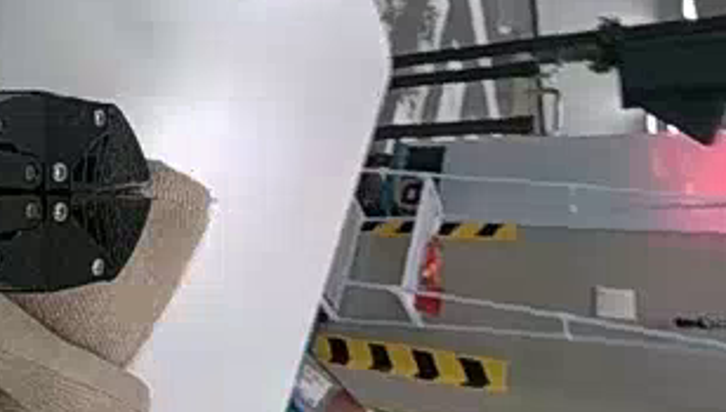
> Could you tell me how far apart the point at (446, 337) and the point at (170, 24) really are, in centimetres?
189.5 centimetres
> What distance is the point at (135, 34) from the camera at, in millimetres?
307 millimetres
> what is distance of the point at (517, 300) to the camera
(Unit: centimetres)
209.3 centimetres
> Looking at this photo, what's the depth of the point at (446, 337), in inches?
81.1 inches
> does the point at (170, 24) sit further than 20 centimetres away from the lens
yes
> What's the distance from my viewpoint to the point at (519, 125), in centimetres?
197.9 centimetres
